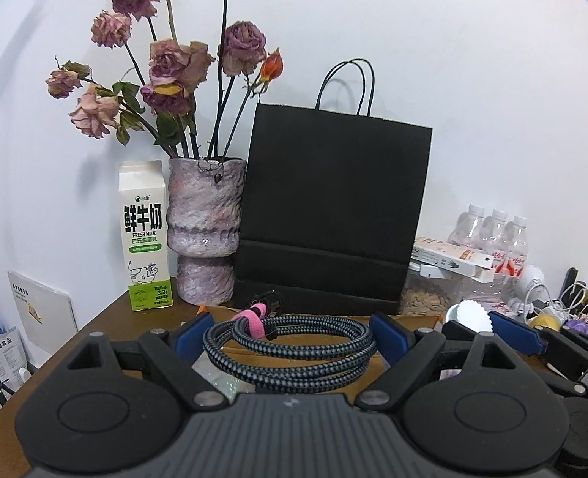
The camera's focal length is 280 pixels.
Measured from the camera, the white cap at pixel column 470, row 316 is 17 centimetres away.
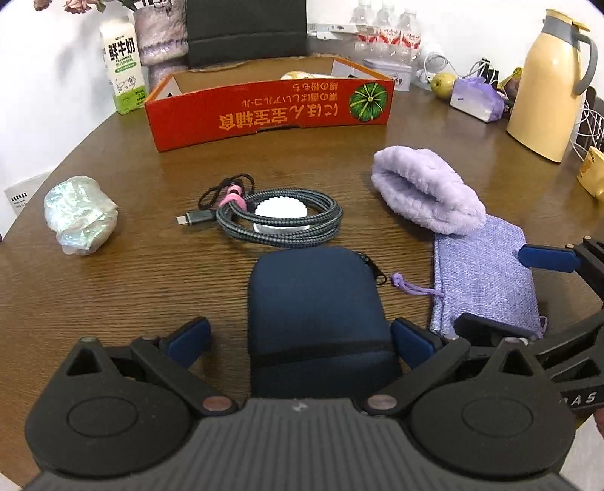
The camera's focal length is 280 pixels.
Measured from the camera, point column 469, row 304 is 16 centimetres away.
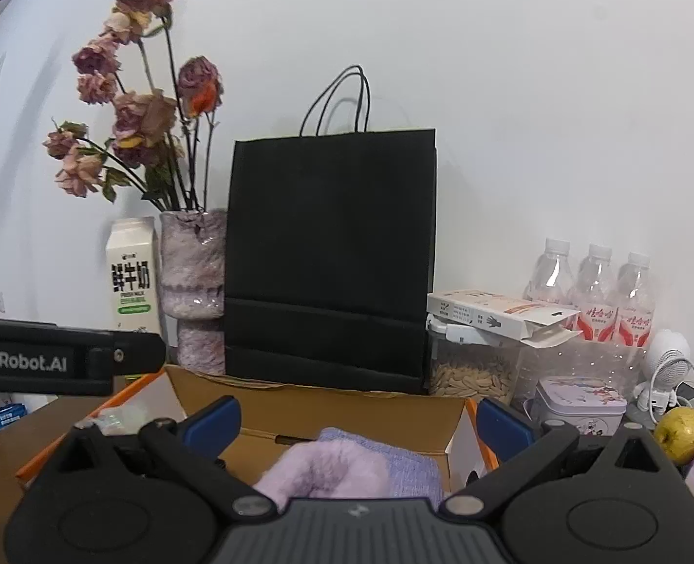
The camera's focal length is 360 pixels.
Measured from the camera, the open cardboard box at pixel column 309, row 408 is 34 centimetres away.
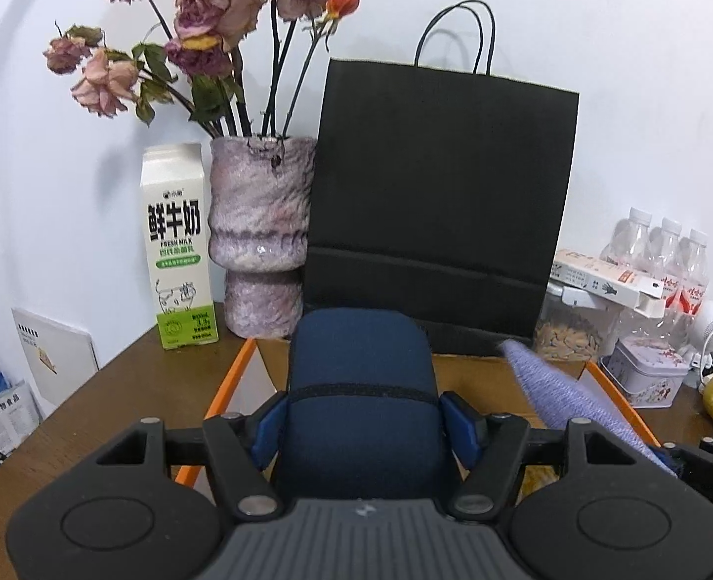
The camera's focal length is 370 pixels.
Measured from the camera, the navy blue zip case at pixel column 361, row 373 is 14 centimetres away.
